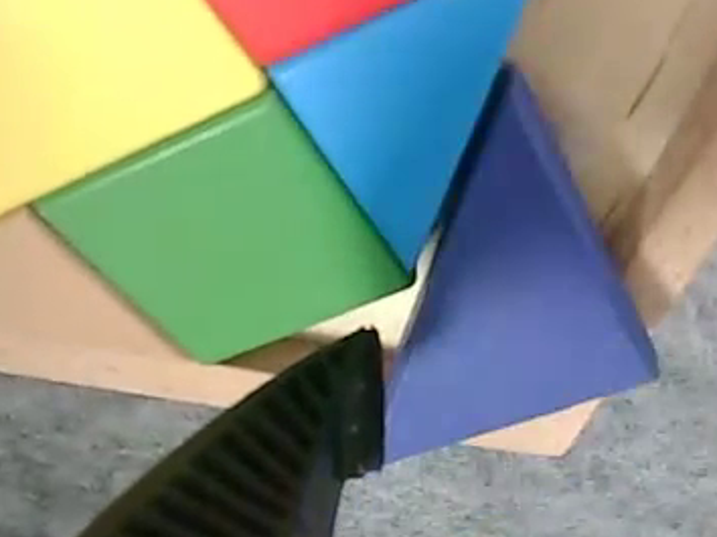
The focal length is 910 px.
So how far away from us is the dark blue triangle at (x=513, y=282) in this picture? Answer in centimeters.
Answer:
11.6cm
Quick one: depth of the light blue triangle at (x=404, y=106)? Answer in centimeters.
Answer:
10.4cm
Work out how far pixel (x=146, y=57) is from the camera's viewpoint. Answer in centimeters.
Answer:
10.1cm
How far from the camera would you say pixel (x=140, y=375) is? Answer in centimeters.
Answer:
13.9cm
Pixel (x=122, y=57) further away than pixel (x=570, y=396)?
Answer:
nope
From the dark blue triangle at (x=513, y=282), how far is the light blue triangle at (x=404, y=106)? Answer in centimeters.
Answer:
2.8cm
I'm checking: pixel (x=300, y=118) further than 8cm from the camera?
Answer:
yep
How much distance separates the camera from pixel (x=436, y=225)? Answer in centimeters.
Answer:
12.1cm
